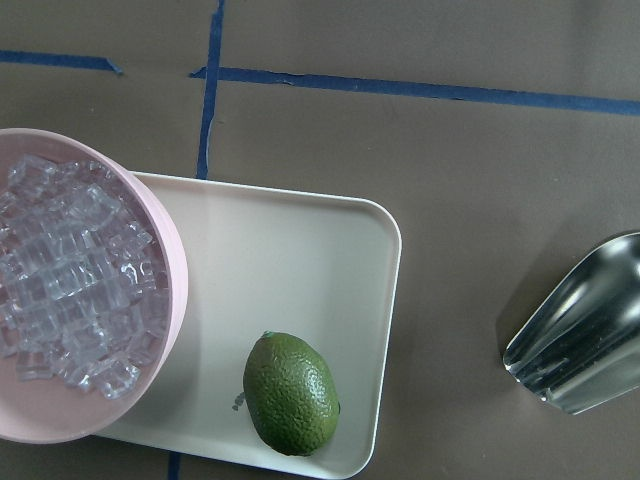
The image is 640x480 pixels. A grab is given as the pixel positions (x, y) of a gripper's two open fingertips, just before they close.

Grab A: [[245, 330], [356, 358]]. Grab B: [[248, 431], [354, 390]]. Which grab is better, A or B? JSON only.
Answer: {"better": "B", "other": "slips"}

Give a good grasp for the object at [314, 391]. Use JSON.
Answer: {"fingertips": [[242, 406], [341, 369]]}

